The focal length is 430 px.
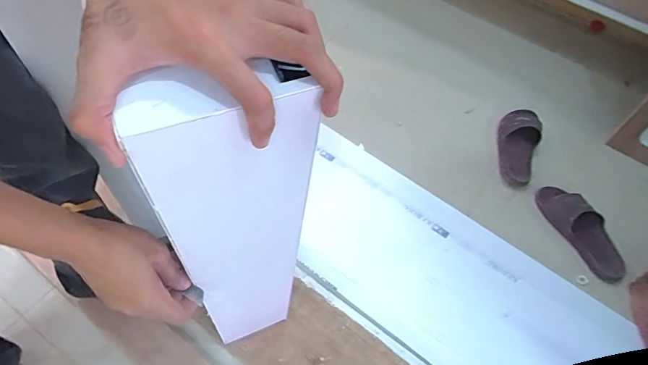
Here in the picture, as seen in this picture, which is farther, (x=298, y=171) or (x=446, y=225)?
(x=446, y=225)

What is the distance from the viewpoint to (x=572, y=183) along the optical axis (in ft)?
4.007

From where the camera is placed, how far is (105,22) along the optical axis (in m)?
0.227

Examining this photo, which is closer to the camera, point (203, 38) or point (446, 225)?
point (203, 38)

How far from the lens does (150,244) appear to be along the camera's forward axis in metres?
0.390

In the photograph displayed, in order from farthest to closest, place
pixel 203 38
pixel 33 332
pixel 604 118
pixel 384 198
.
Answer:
pixel 604 118 → pixel 384 198 → pixel 33 332 → pixel 203 38

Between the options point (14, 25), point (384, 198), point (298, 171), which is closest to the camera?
point (298, 171)

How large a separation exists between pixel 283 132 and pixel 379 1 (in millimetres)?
1407

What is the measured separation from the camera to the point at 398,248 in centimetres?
94.3

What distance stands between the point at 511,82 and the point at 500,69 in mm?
52

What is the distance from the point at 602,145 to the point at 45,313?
4.398ft

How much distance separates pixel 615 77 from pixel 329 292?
1.077m

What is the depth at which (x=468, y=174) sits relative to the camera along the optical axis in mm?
1145

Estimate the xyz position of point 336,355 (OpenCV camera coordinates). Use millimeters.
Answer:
(24, 324, 801)

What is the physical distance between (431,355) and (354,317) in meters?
0.160

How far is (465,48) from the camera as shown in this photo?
52.81 inches

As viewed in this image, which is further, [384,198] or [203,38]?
[384,198]

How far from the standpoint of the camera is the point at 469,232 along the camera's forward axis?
0.946m

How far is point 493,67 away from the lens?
127.5 cm

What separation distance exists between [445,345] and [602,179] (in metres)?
0.697

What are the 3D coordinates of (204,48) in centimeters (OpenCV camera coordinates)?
(-6.3, -7.1, 22.5)

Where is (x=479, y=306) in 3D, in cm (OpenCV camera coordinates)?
(31.7, 25.3, 87.4)

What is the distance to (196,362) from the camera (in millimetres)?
765
